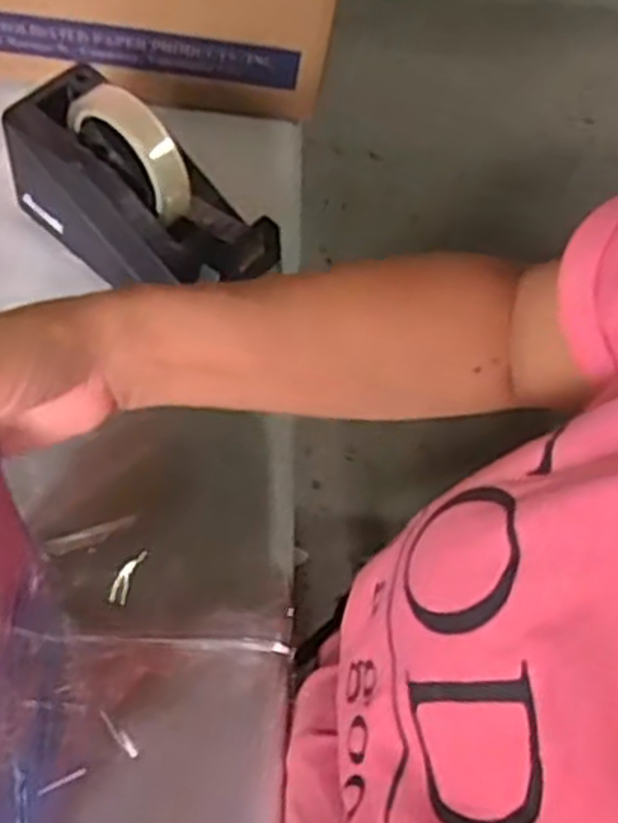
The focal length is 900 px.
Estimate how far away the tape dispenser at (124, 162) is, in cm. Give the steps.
Edge pixels: (38, 88), (250, 281)
True span ≈ 18.9 cm
Span in pixels = √((250 - 38)² + (281 - 88)²) = 287 px
Depth = focal length · true span / span in pixels = 900 · 18.9 / 287 = 59.3 cm
